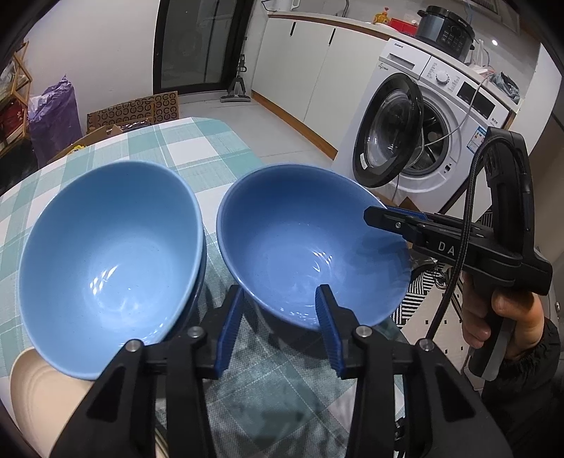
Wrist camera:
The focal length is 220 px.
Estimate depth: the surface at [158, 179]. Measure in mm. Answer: Somewhere near 152 millimetres.
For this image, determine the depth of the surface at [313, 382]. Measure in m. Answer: That's 0.168 metres.
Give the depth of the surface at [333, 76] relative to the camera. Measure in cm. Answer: Somewhere near 98.5 centimetres.
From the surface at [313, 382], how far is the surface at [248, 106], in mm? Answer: That's roughly 1902 millimetres.
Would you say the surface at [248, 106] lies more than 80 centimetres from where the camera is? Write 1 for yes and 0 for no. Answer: 1
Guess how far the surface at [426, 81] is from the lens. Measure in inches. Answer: The depth is 21.4 inches.
